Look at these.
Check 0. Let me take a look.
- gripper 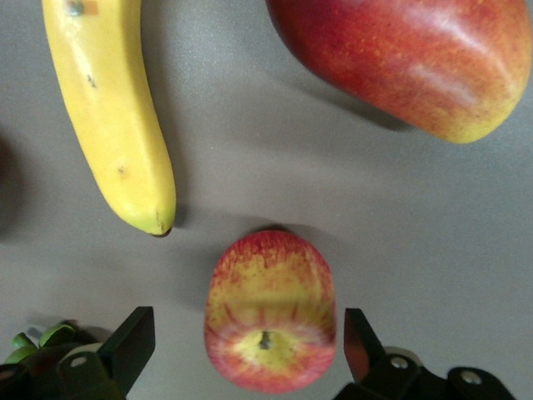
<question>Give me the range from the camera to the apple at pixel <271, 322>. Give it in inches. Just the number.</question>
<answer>5.4</answer>
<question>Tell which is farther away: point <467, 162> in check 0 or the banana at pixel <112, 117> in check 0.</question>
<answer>point <467, 162> in check 0</answer>
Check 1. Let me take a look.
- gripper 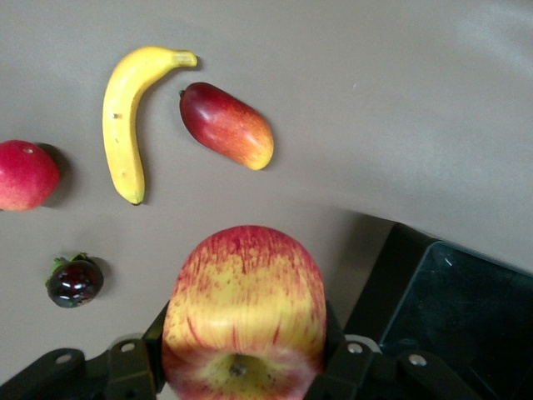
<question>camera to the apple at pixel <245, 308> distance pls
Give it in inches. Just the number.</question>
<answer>4.2</answer>
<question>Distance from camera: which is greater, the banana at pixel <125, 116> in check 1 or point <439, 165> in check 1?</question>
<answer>point <439, 165> in check 1</answer>
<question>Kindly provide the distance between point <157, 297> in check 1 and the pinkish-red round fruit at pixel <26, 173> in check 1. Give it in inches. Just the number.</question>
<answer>8.7</answer>
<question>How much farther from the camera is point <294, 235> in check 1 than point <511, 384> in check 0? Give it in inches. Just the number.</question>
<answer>8.1</answer>
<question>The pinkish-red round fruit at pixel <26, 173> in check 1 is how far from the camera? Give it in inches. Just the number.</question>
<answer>13.6</answer>
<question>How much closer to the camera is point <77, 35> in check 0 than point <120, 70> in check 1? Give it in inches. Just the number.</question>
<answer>8.7</answer>
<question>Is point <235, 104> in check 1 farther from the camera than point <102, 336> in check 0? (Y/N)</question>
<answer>Y</answer>
